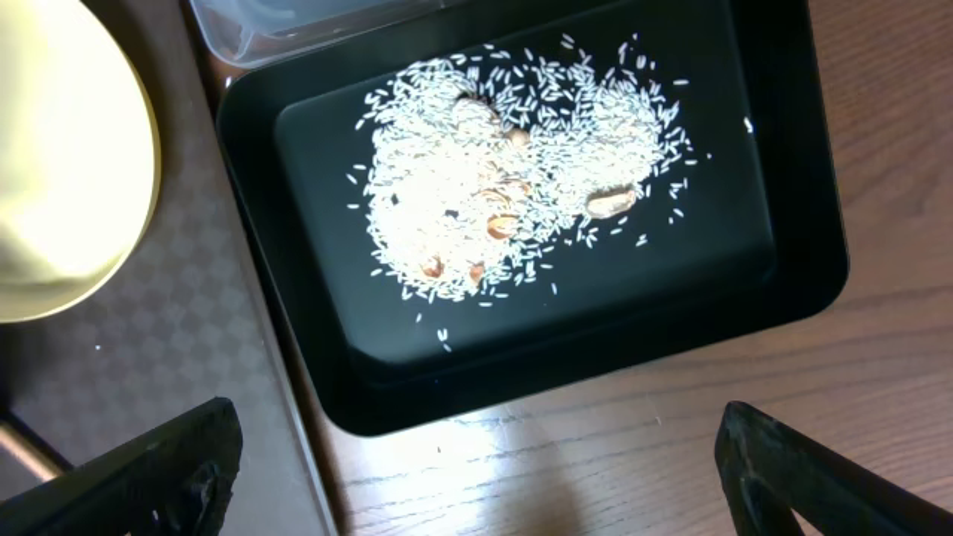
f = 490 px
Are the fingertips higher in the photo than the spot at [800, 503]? Yes.
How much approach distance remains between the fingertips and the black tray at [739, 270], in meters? About 0.176 meters.
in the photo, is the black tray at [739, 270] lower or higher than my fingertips Higher.
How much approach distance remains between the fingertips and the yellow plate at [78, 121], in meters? About 0.191 meters.
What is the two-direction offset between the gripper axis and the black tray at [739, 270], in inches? Right by 5.9 inches / down by 1.8 inches.
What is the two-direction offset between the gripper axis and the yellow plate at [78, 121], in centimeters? Left by 21.1 centimeters / up by 3.5 centimeters.
